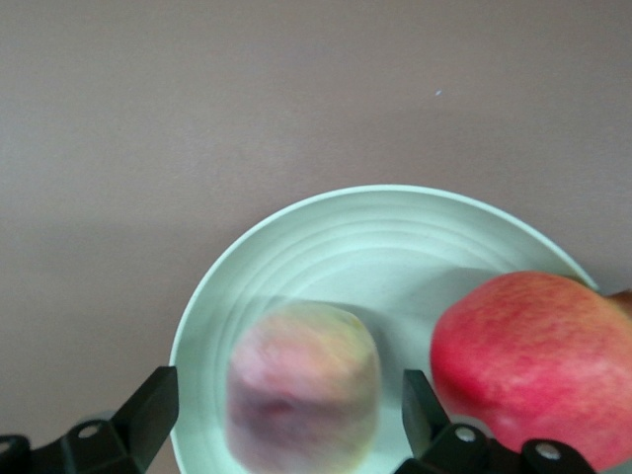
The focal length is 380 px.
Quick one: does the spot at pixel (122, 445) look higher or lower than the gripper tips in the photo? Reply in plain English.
The spot at pixel (122, 445) is lower in the photo.
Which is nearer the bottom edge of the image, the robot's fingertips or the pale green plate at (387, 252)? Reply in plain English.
The robot's fingertips are closer to the bottom edge than the pale green plate at (387, 252).
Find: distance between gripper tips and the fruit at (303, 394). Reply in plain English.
The gap is 1.1 cm.
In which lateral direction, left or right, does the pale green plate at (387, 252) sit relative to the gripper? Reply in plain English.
Should be right.
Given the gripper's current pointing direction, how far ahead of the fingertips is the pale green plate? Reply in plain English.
4.2 cm along the approach axis.
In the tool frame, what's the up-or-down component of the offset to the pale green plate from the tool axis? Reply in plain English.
It's 4.8 cm up.
